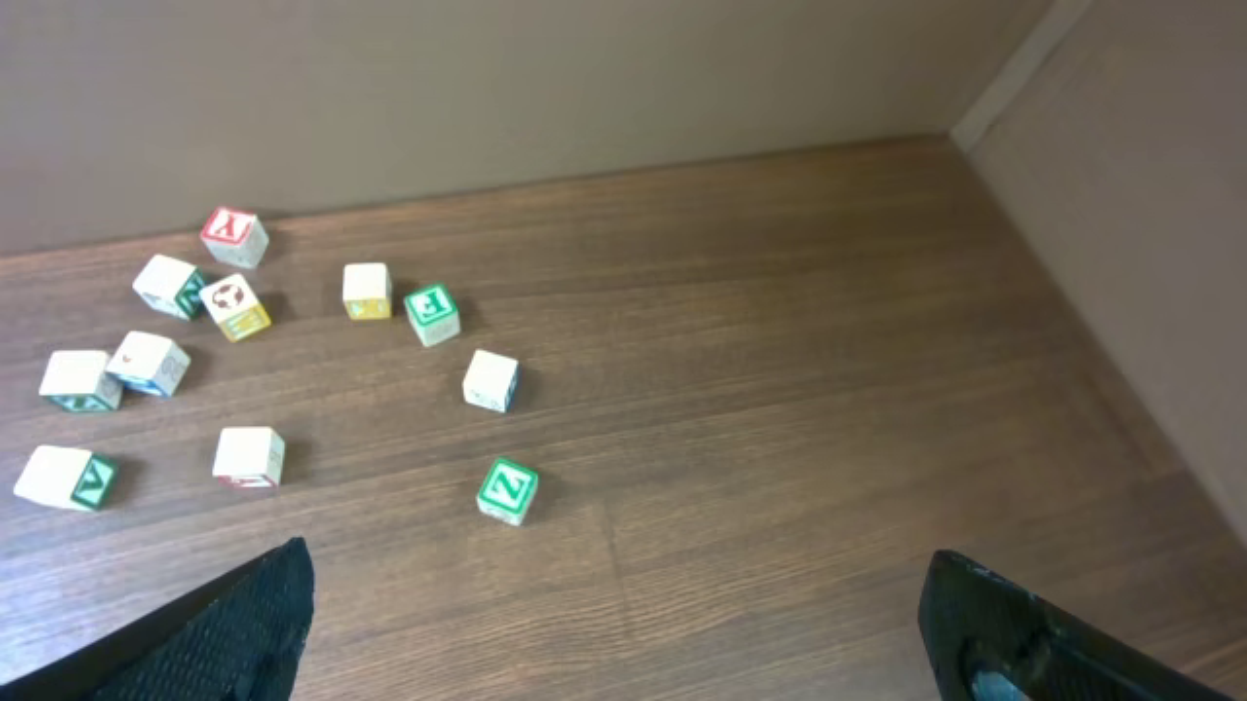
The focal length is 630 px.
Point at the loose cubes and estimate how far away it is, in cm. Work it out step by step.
Pixel: (505, 489)
Endpoints: (496, 516), (520, 463)
Apparent span = sqrt((520 - 496)^2 + (516 - 463)^2) = 58 px
True span ≈ 3.6 cm
Distance from the camera = focal length * true span / apparent span = 630 * 3.6 / 58 = 39.1 cm
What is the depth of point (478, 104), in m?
0.48
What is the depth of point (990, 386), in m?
0.54
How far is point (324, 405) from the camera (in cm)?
44.6
